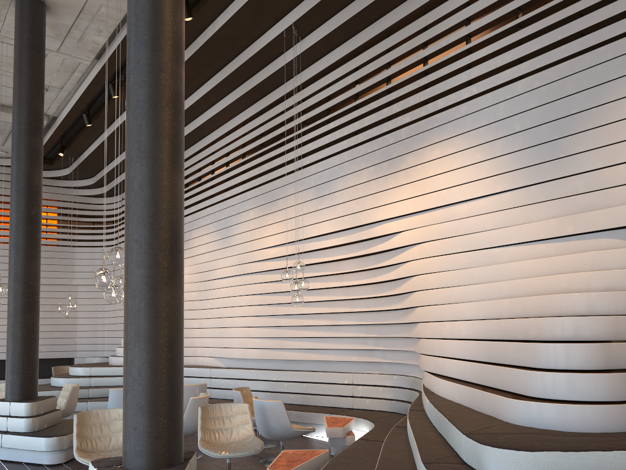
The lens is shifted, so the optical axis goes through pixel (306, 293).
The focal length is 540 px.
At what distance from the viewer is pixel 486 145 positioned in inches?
215

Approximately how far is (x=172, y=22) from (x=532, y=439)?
339 centimetres

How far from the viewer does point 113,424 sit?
556cm

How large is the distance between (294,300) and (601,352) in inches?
157

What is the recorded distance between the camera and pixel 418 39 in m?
6.32

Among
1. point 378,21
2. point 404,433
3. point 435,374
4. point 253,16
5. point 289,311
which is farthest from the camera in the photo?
point 289,311

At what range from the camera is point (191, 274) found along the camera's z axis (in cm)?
1071

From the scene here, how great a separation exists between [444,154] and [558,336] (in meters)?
2.73

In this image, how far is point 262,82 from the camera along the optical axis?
8.39 meters

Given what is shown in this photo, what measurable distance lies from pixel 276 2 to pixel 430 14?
2.04 metres

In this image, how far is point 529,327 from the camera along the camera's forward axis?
4.14 meters

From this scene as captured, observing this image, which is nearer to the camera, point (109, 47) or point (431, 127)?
point (431, 127)

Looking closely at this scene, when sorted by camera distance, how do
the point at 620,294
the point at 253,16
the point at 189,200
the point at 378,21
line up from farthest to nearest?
the point at 189,200 → the point at 253,16 → the point at 378,21 → the point at 620,294

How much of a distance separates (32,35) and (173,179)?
530 centimetres

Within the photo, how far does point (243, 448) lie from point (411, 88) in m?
4.47

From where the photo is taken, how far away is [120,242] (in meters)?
14.4

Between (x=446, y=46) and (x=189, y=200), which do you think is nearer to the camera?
(x=446, y=46)

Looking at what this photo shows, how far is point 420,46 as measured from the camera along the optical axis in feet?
20.9

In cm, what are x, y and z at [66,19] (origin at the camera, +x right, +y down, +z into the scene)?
(-343, -390, 769)

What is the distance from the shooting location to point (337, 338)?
8076 mm

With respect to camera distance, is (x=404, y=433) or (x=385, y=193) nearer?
(x=404, y=433)

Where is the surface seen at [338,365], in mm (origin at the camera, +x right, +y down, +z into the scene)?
(492, 1102, 8224)

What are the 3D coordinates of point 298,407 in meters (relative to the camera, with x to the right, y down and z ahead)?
(-0.12, 1.75, 8.28)
